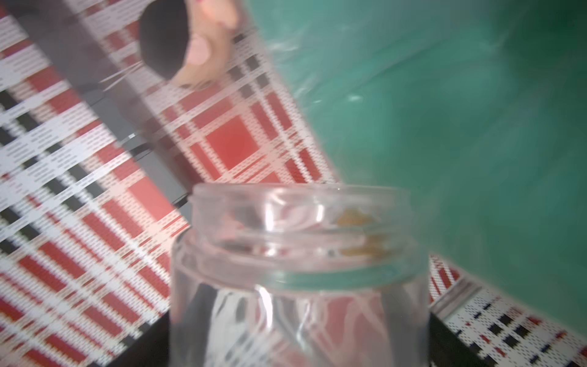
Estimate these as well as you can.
Operator: The spot at (x=139, y=227) is how far from the camera?
[A] 34.9 cm
[B] 54.0 cm
Robot: A
Operator: The spot at (x=80, y=255) is how far from the camera?
[A] 33.1 cm
[B] 149.2 cm
[C] 70.3 cm
[D] 15.6 cm
Robot: A
Operator: The spot at (x=168, y=16) is how far from the camera?
[A] 11.1 cm
[B] 22.9 cm
[C] 5.3 cm
Robot: B
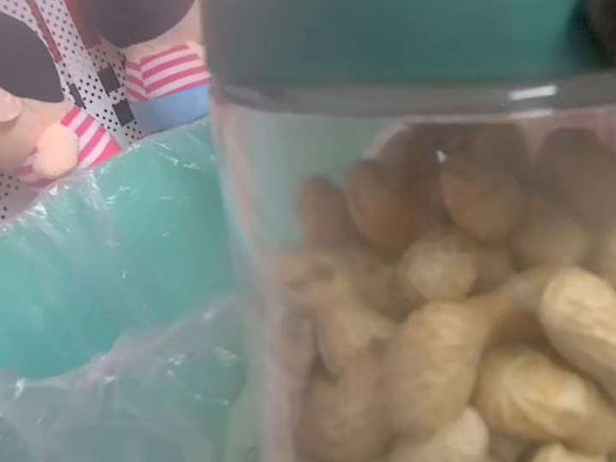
Operator: The spot at (x=75, y=224) is how far from the camera?
[A] 35.1 cm
[B] 19.1 cm
Robot: A
Operator: The bin seen at (x=45, y=283) is how far from the camera?
[A] 12.4 cm
[B] 55.4 cm
[C] 33.7 cm
[D] 20.5 cm
Robot: C
Operator: The spot at (x=8, y=350) is how far from the camera?
[A] 61.9 cm
[B] 31.4 cm
Robot: B
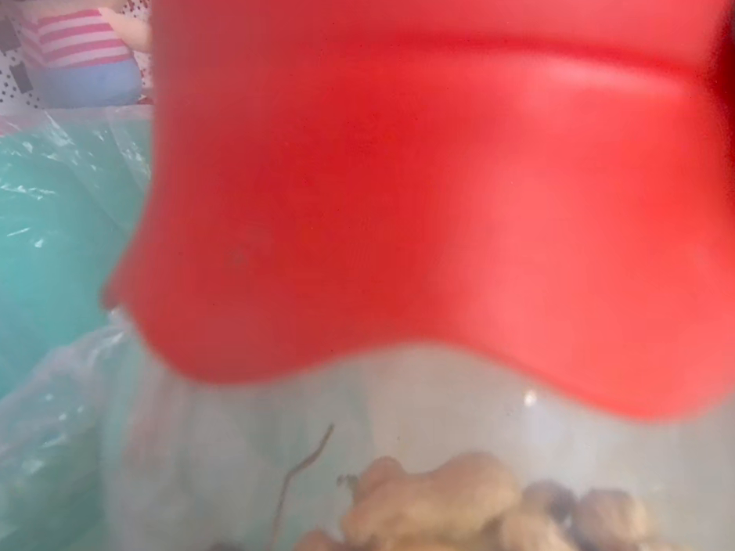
Operator: The spot at (x=135, y=46) is how far from the camera?
[A] 23.8 cm
[B] 48.2 cm
[C] 5.8 cm
[D] 11.8 cm
Robot: B
Operator: The spot at (x=44, y=149) is how far from the camera?
[A] 14.6 cm
[B] 58.7 cm
[C] 117.7 cm
[D] 29.2 cm
Robot: D
Operator: The spot at (x=161, y=496) is how far from the camera?
[A] 6.7 cm
[B] 4.0 cm
Robot: A
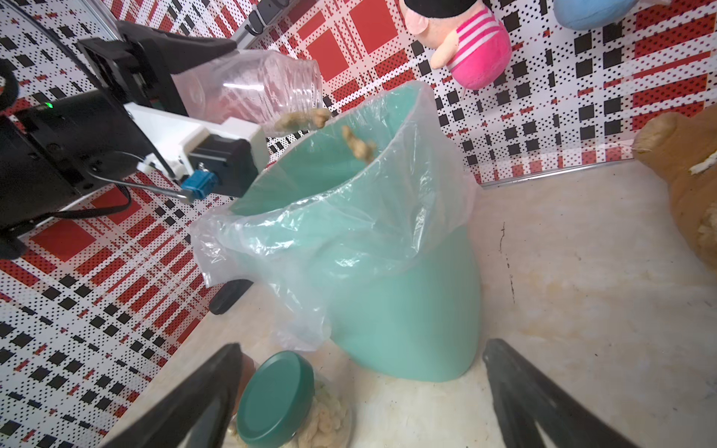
Operator: The teal bin seen at (x=407, y=310) is how far from the camera?
[A] 13.1 cm
[B] 8.2 cm
[C] 33.5 cm
[D] 21.0 cm
Robot: D
Operator: The spot at (x=67, y=186) is how far from the camera?
[A] 7.4 cm
[B] 11.2 cm
[C] 17.0 cm
Robot: C
Operator: The spot at (x=589, y=403) is how far from the camera?
[A] 21.8 cm
[B] 10.5 cm
Robot: A
